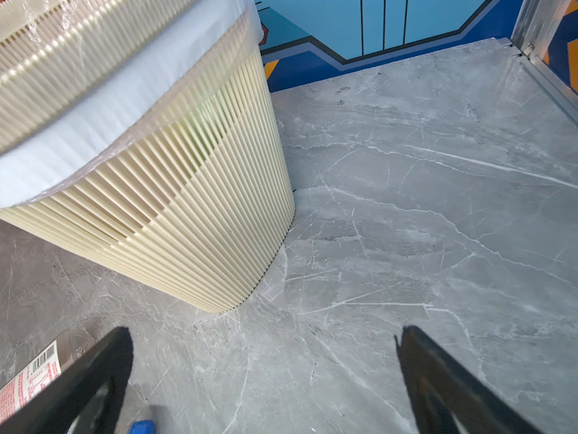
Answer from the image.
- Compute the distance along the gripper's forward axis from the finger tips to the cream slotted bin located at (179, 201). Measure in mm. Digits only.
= 104
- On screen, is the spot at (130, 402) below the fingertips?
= yes
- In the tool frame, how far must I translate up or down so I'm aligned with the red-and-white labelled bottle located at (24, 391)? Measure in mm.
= down: 243
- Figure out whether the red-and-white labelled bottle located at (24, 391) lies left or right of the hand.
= left
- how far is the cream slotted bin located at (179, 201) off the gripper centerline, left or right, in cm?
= left: 5.7
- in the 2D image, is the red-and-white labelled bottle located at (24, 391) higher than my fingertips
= no
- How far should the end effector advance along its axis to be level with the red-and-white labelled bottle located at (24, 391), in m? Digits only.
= 0.115
